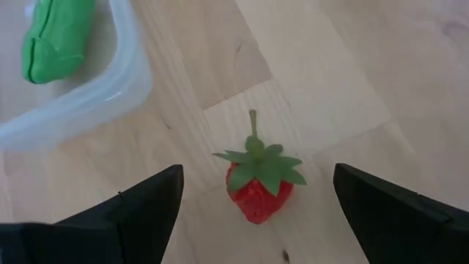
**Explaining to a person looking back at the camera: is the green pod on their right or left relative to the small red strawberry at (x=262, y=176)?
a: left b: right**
b: right

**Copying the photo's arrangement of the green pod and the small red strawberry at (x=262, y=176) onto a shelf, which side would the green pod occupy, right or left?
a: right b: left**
b: left

